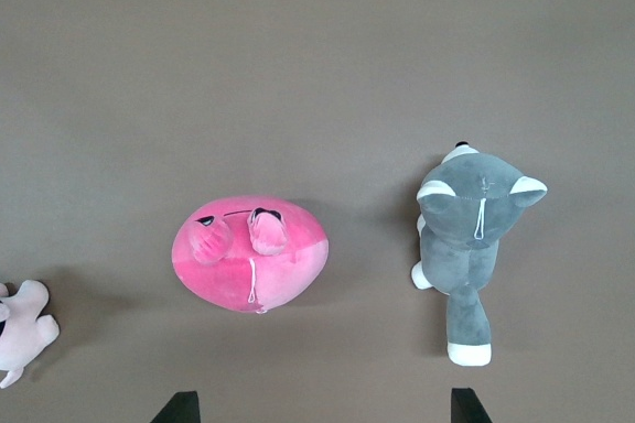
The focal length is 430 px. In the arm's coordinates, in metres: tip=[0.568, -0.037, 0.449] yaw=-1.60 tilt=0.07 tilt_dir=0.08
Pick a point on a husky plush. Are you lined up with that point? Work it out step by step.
Husky plush: pixel (470, 236)
Going straight down, the gripper lands at: (346, 269)
Gap right in the picture ≈ 0.143 m
Gap up in the picture ≈ 0.050 m
Picture right, in the arm's axes = (cos(yaw), sin(yaw)) = (cos(-1.60), sin(-1.60)) = (-0.029, -1.000)
Picture up, in the arm's axes = (-sin(yaw), cos(yaw)) = (1.000, -0.029)
Move = gap right · picture right + gap up · picture up = 0.143 · (-0.029, -1.000) + 0.050 · (1.000, -0.029) = (0.046, -0.144) m
New position = tip + move = (0.568, -0.037) + (0.046, -0.144) = (0.614, -0.181) m
Distance to move = √(0.046² + (-0.144)²) = 0.151 m
Lined up (within 0.02 m)? 0.151 ≥ 0.02, so no
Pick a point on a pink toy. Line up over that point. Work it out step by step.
Pink toy: pixel (250, 253)
Going straight down, the gripper lands at: (346, 269)
Gap right in the picture ≈ -0.099 m
Gap up in the picture ≈ 0.036 m
Picture right, in the arm's axes = (cos(yaw), sin(yaw)) = (cos(-1.60), sin(-1.60)) = (-0.029, -1.000)
Picture up, in the arm's axes = (-sin(yaw), cos(yaw)) = (1.000, -0.029)
Move = gap right · picture right + gap up · picture up = -0.099 · (-0.029, -1.000) + 0.036 · (1.000, -0.029) = (0.039, 0.098) m
New position = tip + move = (0.568, -0.037) + (0.039, 0.098) = (0.607, 0.061) m
Distance to move = √(0.039² + 0.098²) = 0.105 m
Lined up to begin with (within 0.02 m)? 0.105 ≥ 0.02, so no
